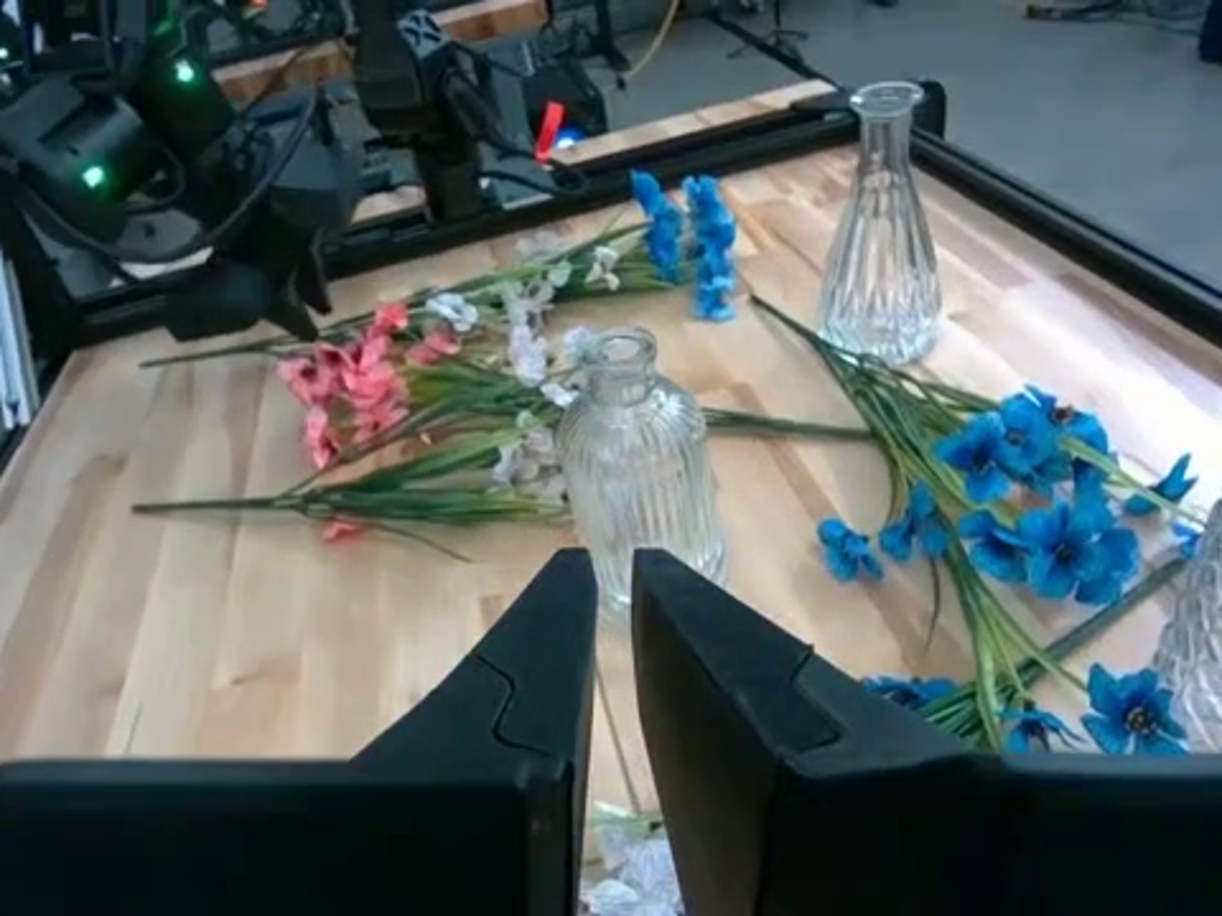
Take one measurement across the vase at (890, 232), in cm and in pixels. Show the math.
Physical size: about 12.6 cm
Opposite edges: (873, 354), (912, 85)
Size in the image = sqrt((912 - 873)^2 + (354 - 85)^2) = 272 px
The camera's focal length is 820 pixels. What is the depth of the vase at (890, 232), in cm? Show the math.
Distance from the camera = focal length * physical size / size in the image = 820 * 12.6 / 272 = 38.0 cm
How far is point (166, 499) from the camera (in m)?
0.471
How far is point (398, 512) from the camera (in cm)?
41.0
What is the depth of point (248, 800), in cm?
3.3
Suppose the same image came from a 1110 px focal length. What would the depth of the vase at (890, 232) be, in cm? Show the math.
Distance from the camera = focal length * physical size / size in the image = 1110 * 12.6 / 272 = 51.4 cm
